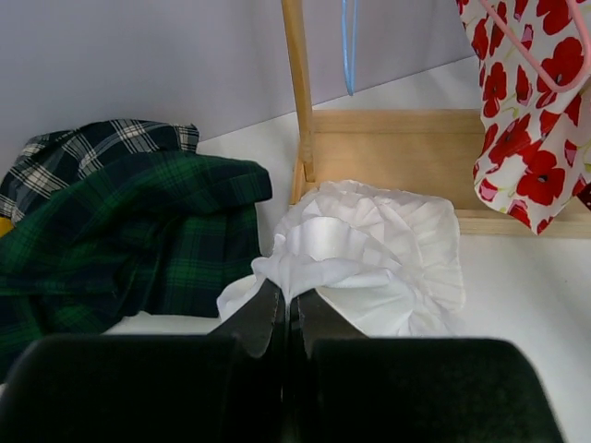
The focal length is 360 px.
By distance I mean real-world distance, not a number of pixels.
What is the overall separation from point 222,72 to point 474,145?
48.5 centimetres

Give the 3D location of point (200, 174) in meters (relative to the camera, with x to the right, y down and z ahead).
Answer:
(-0.138, -0.072, 0.517)

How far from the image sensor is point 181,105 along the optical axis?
0.68 metres

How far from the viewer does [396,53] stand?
0.74 metres

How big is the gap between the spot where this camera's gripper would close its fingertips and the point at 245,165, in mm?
399

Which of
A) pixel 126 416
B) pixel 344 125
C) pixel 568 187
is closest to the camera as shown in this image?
pixel 126 416

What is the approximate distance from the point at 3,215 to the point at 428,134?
771 mm

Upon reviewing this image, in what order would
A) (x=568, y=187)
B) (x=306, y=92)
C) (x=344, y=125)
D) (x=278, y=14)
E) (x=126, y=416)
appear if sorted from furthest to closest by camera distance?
(x=344, y=125)
(x=278, y=14)
(x=306, y=92)
(x=568, y=187)
(x=126, y=416)

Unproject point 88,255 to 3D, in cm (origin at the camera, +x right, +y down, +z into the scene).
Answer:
(-31.6, 4.6, 54.1)

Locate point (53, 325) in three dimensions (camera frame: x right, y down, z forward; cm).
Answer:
(-35.8, 14.8, 52.3)

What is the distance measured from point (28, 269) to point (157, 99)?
34.8cm

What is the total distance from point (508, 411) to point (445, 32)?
0.87 meters

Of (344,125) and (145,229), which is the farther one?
(344,125)

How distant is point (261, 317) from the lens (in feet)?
0.28

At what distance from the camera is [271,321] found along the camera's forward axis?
84mm

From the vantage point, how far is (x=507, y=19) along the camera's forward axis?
0.43m

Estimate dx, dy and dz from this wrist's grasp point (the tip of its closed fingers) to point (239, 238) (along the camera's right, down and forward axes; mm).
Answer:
(-85, 2, 401)

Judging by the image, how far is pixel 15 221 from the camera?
58.3 centimetres

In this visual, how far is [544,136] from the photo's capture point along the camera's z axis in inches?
14.96

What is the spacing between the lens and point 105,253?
1.780ft

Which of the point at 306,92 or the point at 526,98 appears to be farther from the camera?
the point at 306,92

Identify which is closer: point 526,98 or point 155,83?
point 526,98

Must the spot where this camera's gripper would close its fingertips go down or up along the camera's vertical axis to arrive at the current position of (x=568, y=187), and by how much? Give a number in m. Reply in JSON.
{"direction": "up", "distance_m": 0.059}

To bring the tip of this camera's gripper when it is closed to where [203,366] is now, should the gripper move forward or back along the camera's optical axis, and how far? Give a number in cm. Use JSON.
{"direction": "back", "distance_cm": 11.7}

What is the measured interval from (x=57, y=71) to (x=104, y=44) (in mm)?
87

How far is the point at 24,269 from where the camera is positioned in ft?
1.66
